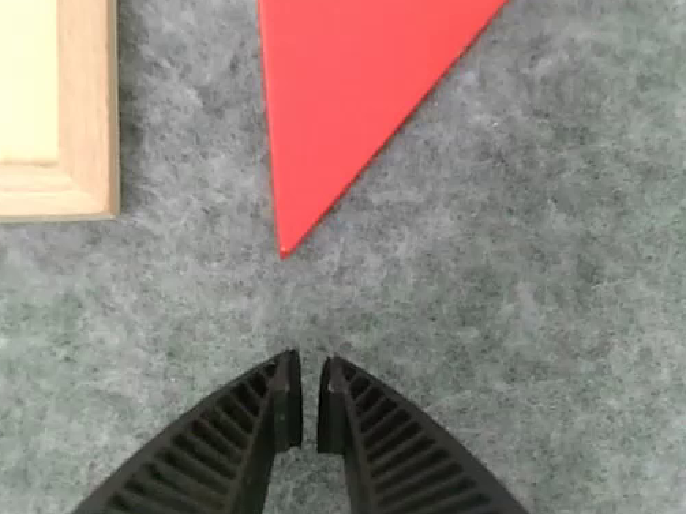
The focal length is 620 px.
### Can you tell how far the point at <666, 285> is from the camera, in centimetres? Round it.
15 centimetres.

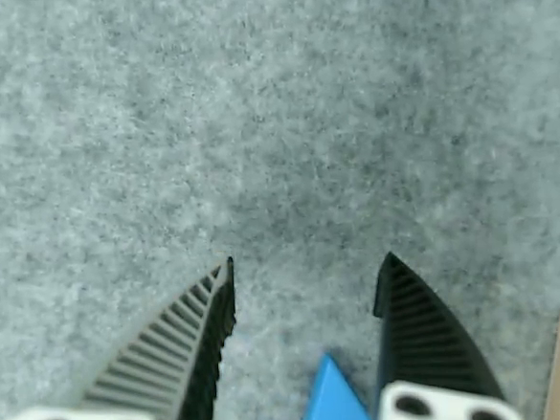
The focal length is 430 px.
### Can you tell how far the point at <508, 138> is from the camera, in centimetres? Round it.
15 centimetres.

